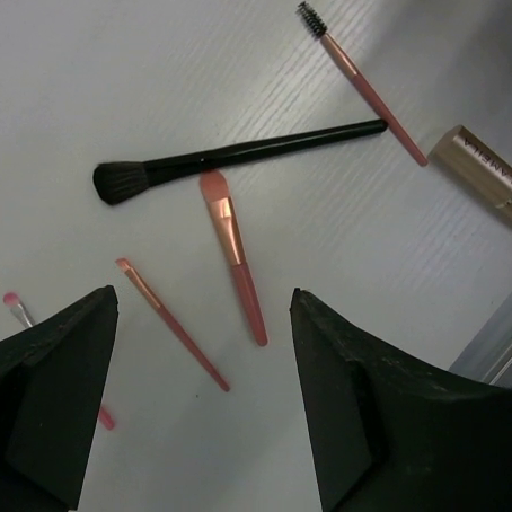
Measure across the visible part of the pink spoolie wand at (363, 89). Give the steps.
True size ≈ 11.7 cm
Edges: (300, 5), (420, 165)
Size in the image = sqrt((420 - 300)^2 + (165 - 5)^2) = 200 px
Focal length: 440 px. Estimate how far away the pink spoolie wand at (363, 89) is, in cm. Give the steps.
Distance from the camera = focal length * true size / size in the image = 440 * 11.7 / 200 = 25.7 cm
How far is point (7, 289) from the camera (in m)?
0.271
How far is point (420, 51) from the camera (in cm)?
25.5
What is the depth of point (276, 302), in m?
0.267
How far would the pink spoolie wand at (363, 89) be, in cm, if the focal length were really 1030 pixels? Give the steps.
Distance from the camera = focal length * true size / size in the image = 1030 * 11.7 / 200 = 60.3 cm
